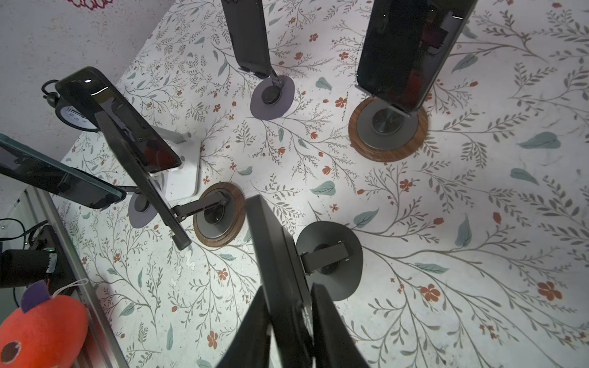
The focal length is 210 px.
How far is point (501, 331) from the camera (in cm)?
18.1
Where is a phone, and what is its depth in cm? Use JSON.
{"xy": [414, 29], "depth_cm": 15.9}
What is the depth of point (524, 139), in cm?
21.5
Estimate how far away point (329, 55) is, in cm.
33.7
